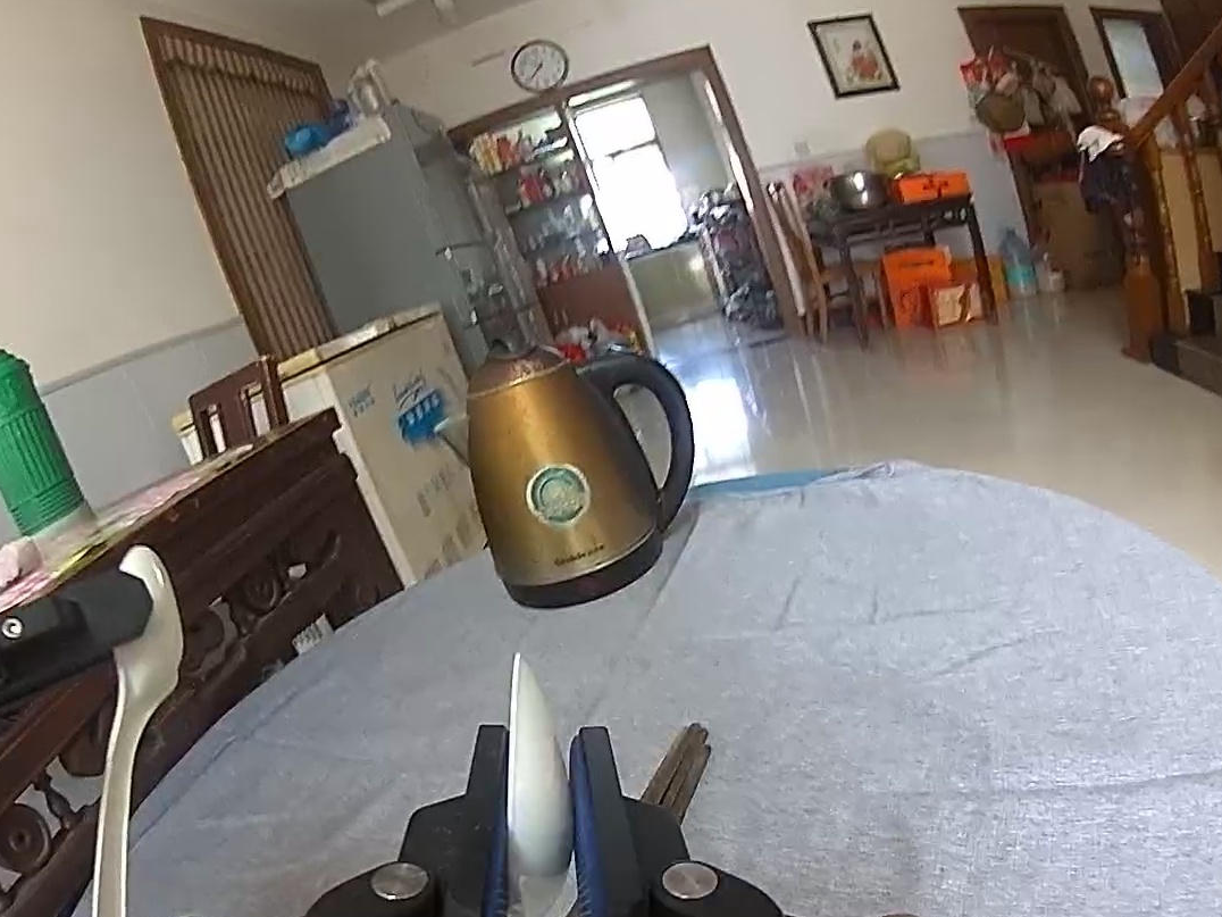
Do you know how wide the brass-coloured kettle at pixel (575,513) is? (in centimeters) Something like 21.0 cm.
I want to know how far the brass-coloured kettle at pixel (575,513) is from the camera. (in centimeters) Depth: 57.8 cm.
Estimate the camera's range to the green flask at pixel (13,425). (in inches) Roughly 31.6 in from the viewpoint.
